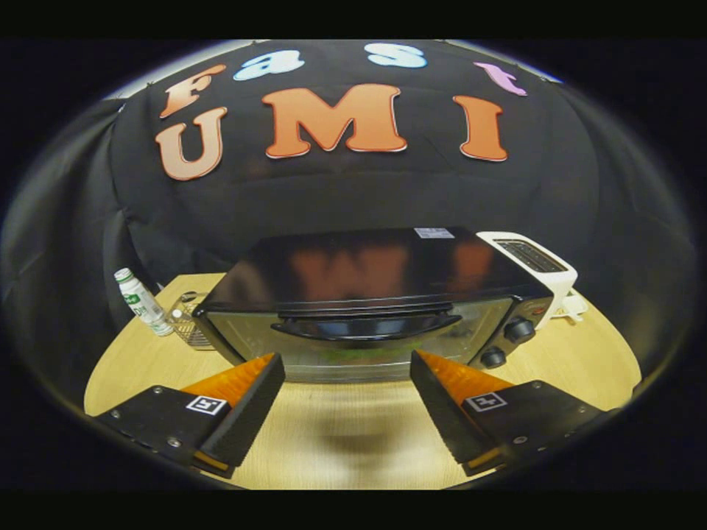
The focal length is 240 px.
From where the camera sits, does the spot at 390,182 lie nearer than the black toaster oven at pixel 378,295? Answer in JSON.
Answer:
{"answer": false}
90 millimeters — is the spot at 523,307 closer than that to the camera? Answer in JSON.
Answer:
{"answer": false}
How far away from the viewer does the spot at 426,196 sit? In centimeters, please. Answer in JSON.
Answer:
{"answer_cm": 61.9}
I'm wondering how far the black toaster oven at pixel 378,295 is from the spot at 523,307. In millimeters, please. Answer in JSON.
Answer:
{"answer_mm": 152}
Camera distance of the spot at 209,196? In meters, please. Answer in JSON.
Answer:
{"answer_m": 0.607}
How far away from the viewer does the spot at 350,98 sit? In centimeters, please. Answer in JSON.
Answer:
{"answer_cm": 46.9}
